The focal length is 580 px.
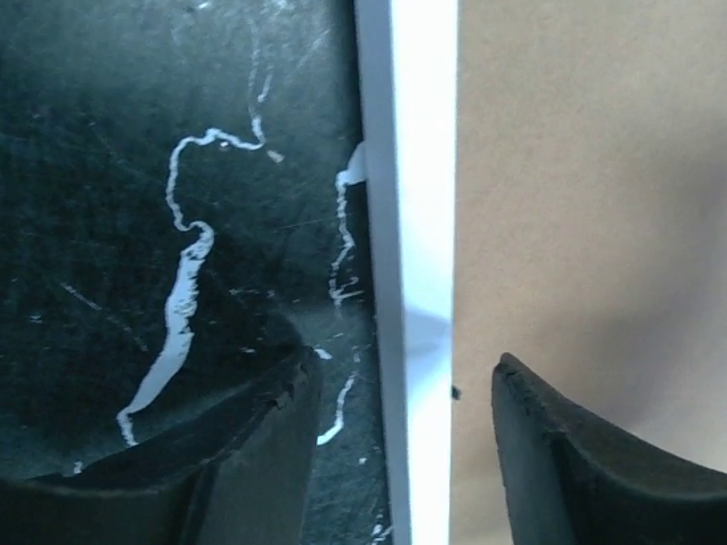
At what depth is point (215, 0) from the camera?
0.109m

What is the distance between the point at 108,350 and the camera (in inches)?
5.04

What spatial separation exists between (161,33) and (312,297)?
0.222 ft

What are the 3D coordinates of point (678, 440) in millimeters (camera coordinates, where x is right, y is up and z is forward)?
(168, -90, 288)

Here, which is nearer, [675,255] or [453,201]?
[453,201]

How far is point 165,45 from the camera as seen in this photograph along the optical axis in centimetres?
10.9

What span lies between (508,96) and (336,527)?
0.480 feet

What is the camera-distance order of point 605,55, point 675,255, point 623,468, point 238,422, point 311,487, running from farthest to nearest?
1. point 675,255
2. point 311,487
3. point 605,55
4. point 238,422
5. point 623,468

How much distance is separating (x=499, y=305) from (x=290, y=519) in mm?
89

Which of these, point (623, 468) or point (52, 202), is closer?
point (623, 468)

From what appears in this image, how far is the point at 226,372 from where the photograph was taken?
0.145 metres

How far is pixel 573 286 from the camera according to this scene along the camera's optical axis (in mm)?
184

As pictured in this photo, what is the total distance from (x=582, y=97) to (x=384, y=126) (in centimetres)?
6.1

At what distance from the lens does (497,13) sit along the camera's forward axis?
12.9 centimetres

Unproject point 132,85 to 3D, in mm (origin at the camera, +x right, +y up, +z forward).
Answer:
(-42, 34, 109)

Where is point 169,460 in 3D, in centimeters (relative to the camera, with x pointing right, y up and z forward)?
(-2.6, -2.6, 7.9)

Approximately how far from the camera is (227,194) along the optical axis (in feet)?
0.413

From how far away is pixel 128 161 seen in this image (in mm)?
114

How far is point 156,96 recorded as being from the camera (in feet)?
0.365

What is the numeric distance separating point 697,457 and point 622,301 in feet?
0.594

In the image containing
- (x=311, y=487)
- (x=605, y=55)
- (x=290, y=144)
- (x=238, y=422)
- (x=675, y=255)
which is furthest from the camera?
(x=675, y=255)

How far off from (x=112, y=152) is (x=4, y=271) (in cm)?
3.0

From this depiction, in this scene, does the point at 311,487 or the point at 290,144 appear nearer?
the point at 290,144
